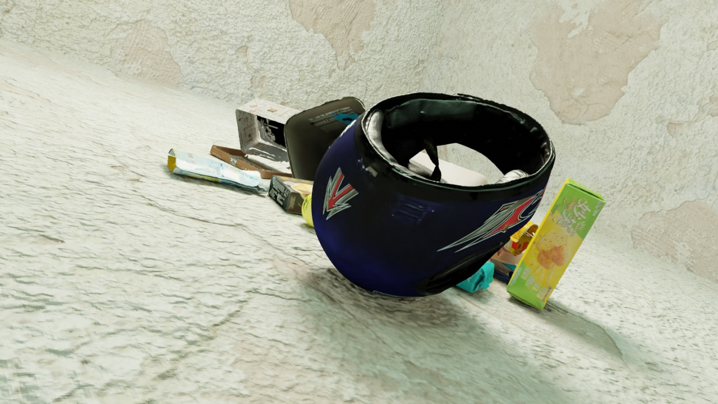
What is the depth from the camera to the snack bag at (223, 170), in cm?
98.9
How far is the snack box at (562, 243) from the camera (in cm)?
89.8
